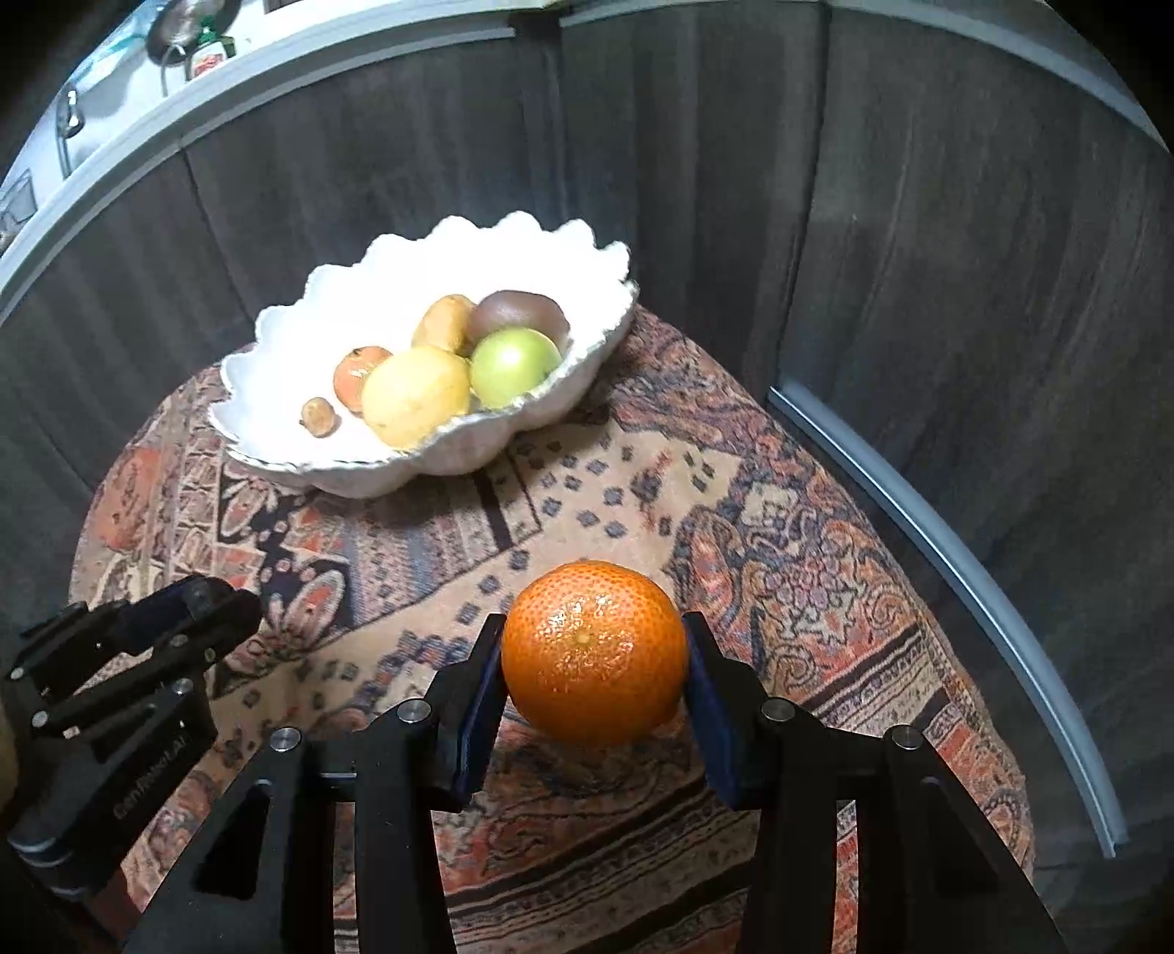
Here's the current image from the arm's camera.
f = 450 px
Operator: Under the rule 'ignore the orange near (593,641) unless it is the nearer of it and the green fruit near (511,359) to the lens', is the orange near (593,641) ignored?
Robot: No.
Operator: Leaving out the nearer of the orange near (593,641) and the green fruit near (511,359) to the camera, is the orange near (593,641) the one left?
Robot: No.
